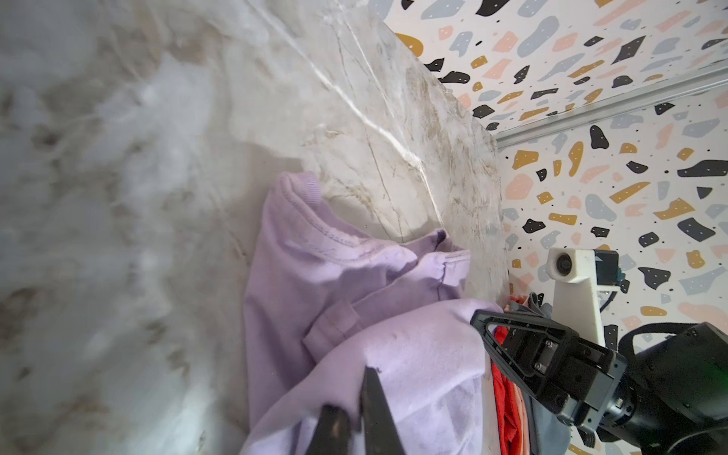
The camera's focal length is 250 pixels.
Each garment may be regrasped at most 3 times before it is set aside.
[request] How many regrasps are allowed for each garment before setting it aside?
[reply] At most 3 regrasps
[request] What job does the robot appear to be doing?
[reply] It seems to be folding or straightening a piece of purple cloth.
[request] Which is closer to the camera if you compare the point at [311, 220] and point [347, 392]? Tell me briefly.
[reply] I'd say point [347, 392].
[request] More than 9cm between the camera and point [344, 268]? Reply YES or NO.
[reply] YES
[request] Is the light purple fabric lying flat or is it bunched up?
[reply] It is bunched up and creased, with part of it lifted.
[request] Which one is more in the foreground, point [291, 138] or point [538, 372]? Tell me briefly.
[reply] Point [291, 138] is closer.
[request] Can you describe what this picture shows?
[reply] Robot grippers are handling a light purple piece of fabric on a marbled surface, with a colourful speckled pattern and some red and grey cloth in the background.
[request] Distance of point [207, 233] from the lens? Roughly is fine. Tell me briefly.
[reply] About 10cm.
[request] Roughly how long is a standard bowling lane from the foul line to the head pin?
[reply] About 18 metres (60 feet)
